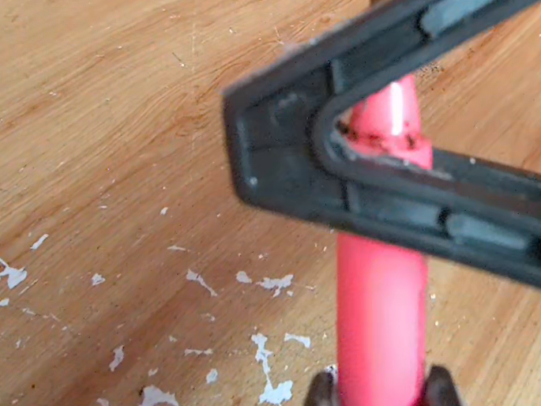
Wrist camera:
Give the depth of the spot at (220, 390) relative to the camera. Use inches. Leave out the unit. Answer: 12.0
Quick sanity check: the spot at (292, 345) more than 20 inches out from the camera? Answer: No
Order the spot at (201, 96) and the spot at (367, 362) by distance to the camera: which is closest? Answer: spot at (367, 362)
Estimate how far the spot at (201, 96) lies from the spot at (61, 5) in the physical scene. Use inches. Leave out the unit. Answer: 6.0
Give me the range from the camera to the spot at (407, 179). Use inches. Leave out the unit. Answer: 3.0
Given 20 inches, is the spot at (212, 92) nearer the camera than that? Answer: Yes
